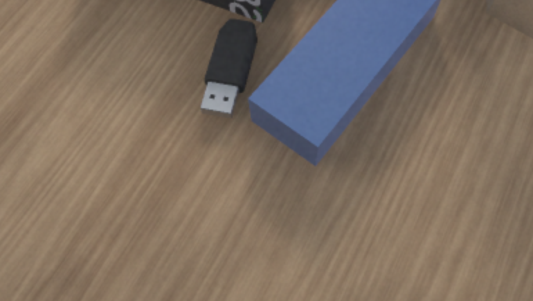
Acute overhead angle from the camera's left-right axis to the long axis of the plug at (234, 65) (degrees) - 78 degrees
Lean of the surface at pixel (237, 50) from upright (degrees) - 89 degrees
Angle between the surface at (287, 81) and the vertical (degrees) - 90 degrees
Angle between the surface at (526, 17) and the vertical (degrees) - 0 degrees
